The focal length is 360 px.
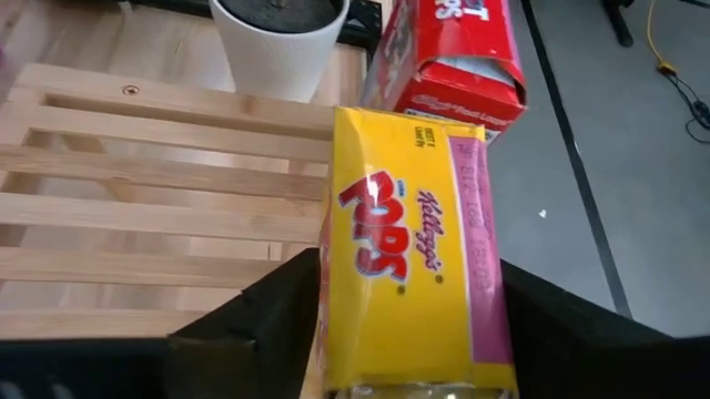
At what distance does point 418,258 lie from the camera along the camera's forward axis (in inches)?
2.89

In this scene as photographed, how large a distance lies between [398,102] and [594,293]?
1545mm

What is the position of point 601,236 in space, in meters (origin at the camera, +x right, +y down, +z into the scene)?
(0.999, 0.152, 1.478)

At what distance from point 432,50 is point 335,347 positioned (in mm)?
88

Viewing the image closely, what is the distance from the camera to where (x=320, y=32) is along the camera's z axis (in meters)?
0.318

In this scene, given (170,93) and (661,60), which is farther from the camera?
(661,60)

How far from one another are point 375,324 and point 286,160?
0.175 m

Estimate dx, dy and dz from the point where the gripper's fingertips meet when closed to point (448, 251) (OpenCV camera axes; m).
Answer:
(0.008, -0.008, -0.034)

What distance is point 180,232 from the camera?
0.187 meters

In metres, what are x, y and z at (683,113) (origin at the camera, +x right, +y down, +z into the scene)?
(1.844, -0.494, 2.033)

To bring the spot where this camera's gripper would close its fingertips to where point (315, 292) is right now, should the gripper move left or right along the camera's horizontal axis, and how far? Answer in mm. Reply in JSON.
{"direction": "left", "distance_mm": 22}

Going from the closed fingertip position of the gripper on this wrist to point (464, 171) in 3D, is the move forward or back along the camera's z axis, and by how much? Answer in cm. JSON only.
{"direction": "back", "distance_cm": 2.5}

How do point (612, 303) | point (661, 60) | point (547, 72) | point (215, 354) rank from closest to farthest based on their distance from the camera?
point (215, 354), point (612, 303), point (547, 72), point (661, 60)

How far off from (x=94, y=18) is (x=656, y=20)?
126.98 inches

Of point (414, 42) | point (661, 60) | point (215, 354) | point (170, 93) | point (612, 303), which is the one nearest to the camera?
point (215, 354)

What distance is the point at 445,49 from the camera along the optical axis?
10.8 centimetres

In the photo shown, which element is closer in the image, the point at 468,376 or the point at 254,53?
the point at 468,376

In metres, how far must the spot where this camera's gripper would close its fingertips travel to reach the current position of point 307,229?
0.104

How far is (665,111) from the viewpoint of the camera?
6.559 ft

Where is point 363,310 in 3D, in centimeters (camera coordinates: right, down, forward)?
(0.0, 2.1, 6.9)

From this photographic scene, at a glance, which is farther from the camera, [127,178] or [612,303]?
[612,303]

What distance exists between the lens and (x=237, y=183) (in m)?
0.206

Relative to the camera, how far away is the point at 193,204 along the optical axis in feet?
0.652

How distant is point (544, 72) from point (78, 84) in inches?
83.93

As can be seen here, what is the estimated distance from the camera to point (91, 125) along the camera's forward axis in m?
0.198

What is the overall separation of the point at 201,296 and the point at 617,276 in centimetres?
159.2

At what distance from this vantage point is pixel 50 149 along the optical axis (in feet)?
0.622
